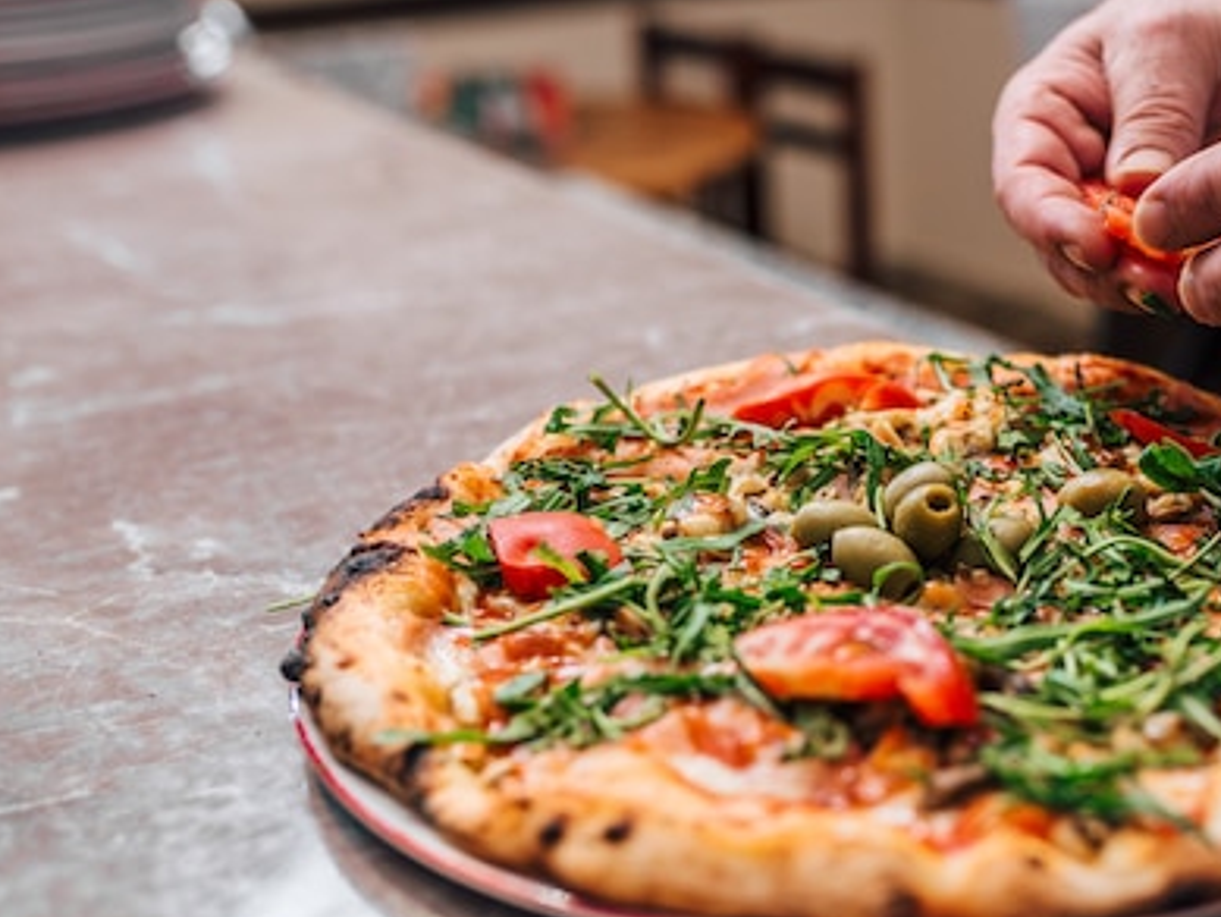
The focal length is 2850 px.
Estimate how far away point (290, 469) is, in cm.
91.4
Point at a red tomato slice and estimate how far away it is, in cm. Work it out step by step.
Position in the image: (861, 661)
Edges: (736, 642), (971, 679)
Apparent size = √((971 - 736)² + (679 - 642)²) = 238 px
Physical size ≈ 5.6 cm
Depth = focal length · physical size / apparent size = 2850 · 5.6 / 238 = 67.1 cm
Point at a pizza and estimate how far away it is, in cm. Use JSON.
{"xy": [914, 645], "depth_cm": 67.0}
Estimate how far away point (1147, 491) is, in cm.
78.2
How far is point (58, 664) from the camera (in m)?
0.771
